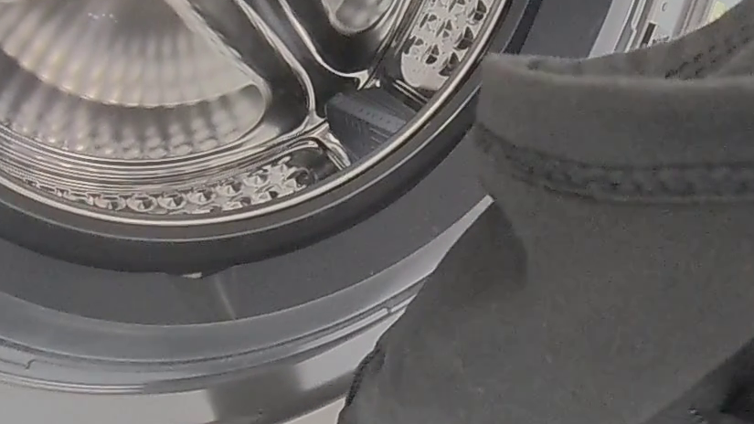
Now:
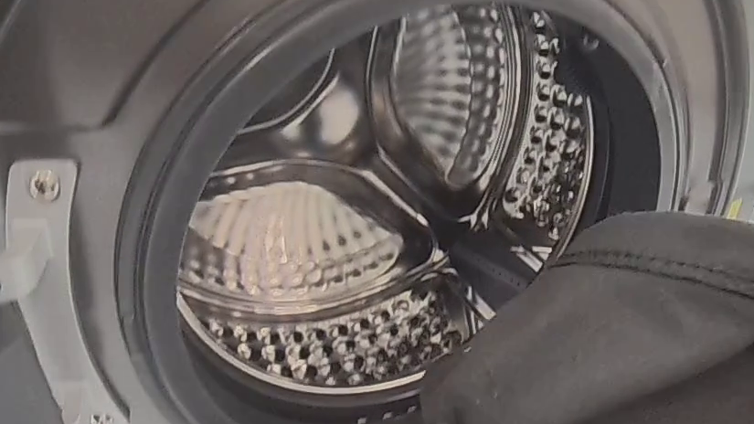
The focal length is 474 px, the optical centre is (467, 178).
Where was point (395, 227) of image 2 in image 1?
[261, 69]
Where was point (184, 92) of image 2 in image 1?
moved
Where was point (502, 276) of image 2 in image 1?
[395, 127]
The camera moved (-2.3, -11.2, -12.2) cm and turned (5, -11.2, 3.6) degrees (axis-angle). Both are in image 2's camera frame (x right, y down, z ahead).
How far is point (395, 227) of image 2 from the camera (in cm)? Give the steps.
Same point in image 1: (261, 69)
Lens distortion: too large to triangulate
Depth ≈ 56.7 cm
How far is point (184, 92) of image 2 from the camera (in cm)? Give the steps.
Same point in image 1: it moved, so can't triangulate
Depth ≈ 14.0 cm
